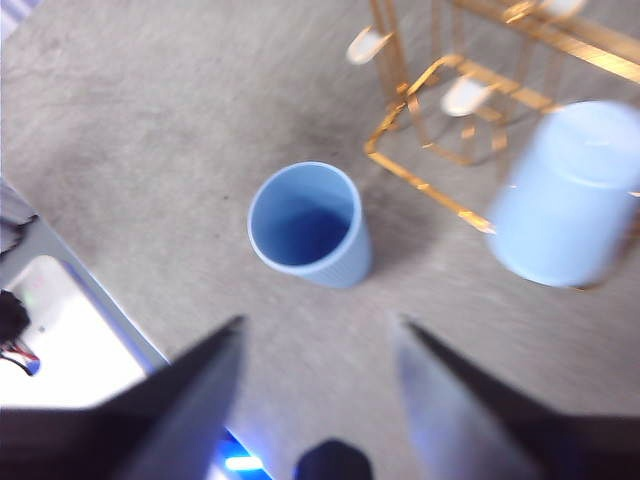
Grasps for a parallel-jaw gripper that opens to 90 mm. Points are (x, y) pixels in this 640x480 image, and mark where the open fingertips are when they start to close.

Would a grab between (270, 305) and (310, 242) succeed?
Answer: Yes

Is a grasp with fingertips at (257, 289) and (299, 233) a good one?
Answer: Yes

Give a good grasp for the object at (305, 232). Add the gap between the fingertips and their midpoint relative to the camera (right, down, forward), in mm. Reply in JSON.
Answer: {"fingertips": [[276, 278], [367, 198]], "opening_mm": 90, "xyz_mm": [-5, 0, 334]}

